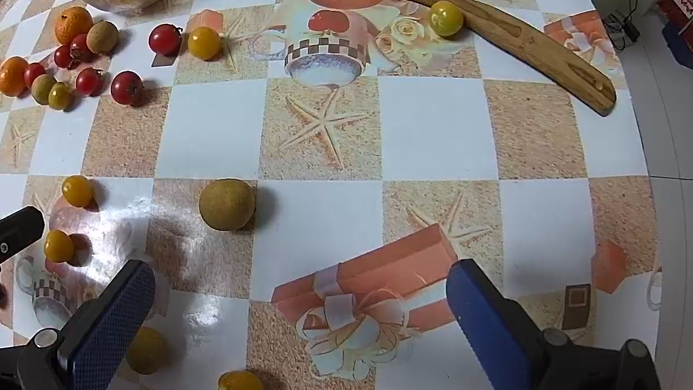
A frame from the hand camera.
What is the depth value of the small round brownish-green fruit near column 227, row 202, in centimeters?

16.5 centimeters

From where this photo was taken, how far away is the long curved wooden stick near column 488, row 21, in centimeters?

18.6 centimeters

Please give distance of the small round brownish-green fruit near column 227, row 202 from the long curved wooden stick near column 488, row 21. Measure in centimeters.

19.2 centimeters

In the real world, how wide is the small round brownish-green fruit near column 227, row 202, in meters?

0.028 meters

